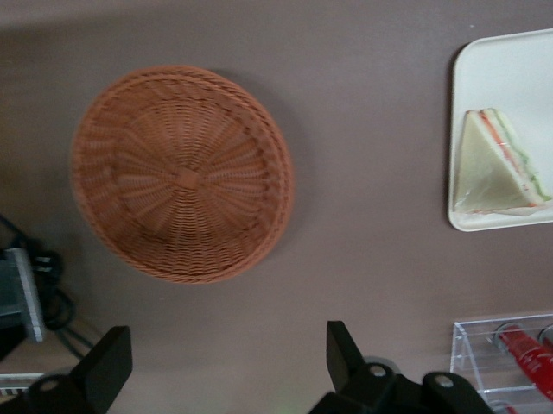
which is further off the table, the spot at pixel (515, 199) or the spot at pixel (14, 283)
The spot at pixel (14, 283).

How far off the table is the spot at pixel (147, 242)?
2.7 cm.

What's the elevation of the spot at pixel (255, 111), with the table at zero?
5.7 cm.

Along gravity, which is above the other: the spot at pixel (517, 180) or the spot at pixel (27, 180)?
The spot at pixel (517, 180).

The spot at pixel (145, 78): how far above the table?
5.3 cm.

